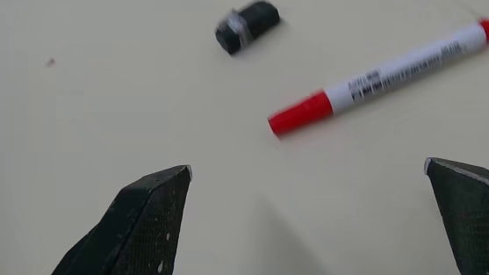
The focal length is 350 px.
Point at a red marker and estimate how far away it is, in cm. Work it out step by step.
Pixel: (327, 103)
Endpoints: (378, 67), (388, 89)
Size in pixels = √((388 - 378)² + (89 - 67)²) = 24 px
Real size ≈ 1.3 cm
Depth = focal length × real size / size in pixels = 350 × 1.3 / 24 = 19.0 cm
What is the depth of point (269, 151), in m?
0.181
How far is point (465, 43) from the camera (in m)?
0.182
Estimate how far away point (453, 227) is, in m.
0.088
